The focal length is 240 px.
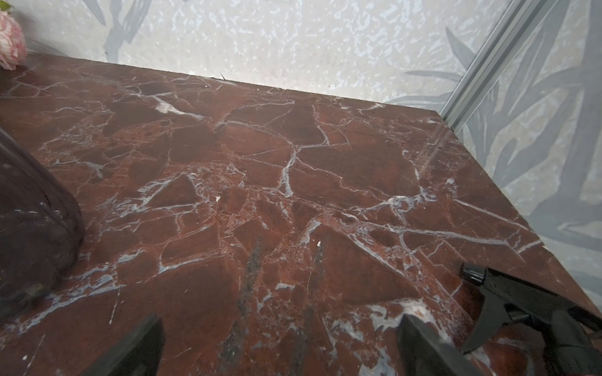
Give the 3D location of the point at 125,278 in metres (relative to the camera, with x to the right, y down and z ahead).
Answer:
(-0.125, 0.061, 0.158)

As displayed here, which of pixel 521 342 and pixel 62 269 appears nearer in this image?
pixel 62 269

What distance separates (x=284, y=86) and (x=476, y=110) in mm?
331

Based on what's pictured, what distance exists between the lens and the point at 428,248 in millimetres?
238

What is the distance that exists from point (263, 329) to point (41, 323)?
13.7cm

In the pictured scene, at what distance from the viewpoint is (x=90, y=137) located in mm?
239

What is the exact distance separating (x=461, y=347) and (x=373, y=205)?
0.125 meters

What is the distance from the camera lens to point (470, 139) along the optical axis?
44.9 cm

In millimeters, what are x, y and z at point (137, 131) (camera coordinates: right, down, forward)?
(-190, -62, 260)

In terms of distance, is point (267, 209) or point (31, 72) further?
point (31, 72)

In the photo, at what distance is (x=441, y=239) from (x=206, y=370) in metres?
0.229

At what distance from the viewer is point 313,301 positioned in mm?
180

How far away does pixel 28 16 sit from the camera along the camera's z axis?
1.070ft

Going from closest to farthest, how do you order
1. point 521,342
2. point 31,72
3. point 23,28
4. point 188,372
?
point 188,372 → point 521,342 → point 31,72 → point 23,28

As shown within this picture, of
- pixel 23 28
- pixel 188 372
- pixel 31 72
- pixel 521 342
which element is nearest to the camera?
pixel 188 372

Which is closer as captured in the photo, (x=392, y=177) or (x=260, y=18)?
(x=392, y=177)

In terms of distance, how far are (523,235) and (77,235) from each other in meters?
0.413

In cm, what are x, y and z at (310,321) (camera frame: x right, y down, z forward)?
(0.6, 8.8, 17.0)

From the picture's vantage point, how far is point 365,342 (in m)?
0.170

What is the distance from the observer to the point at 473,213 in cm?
28.7

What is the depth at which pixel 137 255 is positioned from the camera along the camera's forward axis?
0.170m

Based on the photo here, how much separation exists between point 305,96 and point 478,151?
0.302 meters

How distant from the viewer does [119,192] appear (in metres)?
0.203
